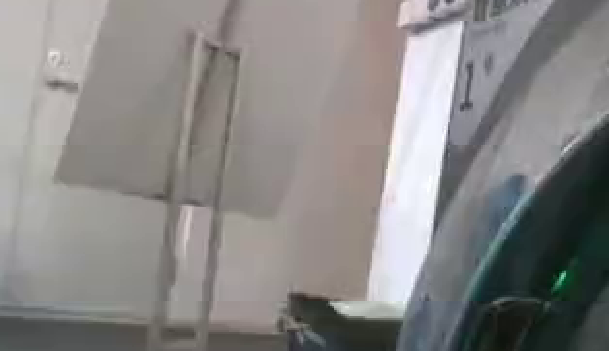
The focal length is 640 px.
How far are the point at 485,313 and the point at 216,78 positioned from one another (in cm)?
124.7

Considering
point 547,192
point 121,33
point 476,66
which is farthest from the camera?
point 121,33

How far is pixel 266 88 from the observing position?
5.150 feet

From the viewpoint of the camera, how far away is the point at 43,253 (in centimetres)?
301.2

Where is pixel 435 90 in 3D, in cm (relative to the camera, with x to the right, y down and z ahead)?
(41.8, -26.8, 199.1)

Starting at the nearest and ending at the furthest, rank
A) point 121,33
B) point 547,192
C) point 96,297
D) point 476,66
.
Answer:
point 547,192
point 476,66
point 121,33
point 96,297

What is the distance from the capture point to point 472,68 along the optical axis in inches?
15.73

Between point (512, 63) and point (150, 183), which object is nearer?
point (512, 63)

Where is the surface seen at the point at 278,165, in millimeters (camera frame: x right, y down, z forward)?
(-60, -22, 1657)

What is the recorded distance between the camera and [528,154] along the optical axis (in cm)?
28.2

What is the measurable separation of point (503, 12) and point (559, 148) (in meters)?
0.140

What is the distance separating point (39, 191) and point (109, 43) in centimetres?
189.5

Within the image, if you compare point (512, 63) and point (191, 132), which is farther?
point (191, 132)

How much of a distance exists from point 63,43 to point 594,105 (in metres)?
3.097

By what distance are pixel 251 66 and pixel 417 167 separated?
2.436ft

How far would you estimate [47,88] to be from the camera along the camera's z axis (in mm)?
3034

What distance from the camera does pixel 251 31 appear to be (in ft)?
4.918

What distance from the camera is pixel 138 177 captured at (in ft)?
4.744

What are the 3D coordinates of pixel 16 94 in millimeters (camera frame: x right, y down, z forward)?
(-1232, -343, 2996)

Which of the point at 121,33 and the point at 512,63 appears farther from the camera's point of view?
the point at 121,33

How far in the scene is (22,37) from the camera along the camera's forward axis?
9.873 ft

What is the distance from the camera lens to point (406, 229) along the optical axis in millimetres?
2052

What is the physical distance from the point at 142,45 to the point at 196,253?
1765 mm
